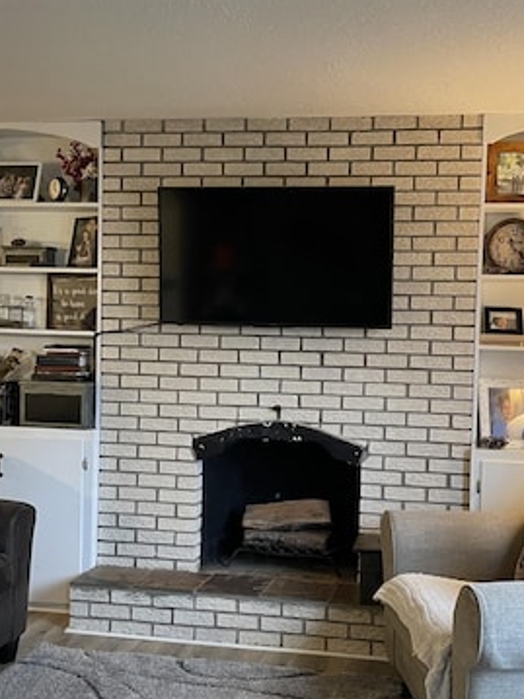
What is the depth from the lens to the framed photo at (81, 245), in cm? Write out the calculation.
Edge pixels: (85, 216), (82, 268)
Actual size parallel to the image plane ≈ 25.6 cm
Size in the image = sqrt((85 - 82)^2 + (268 - 216)^2) = 52 px
Focal length ≈ 950 px
Depth = focal length * actual size / size in the image = 950 * 25.6 / 52 = 467.7 cm
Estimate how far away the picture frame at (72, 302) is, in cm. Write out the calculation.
Edge pixels: (72, 274), (72, 331)
Actual size parallel to the image plane ≈ 28.3 cm
Size in the image = 331 - 274 = 57 px
Depth = focal length * actual size / size in the image = 950 * 28.3 / 57 = 471.7 cm
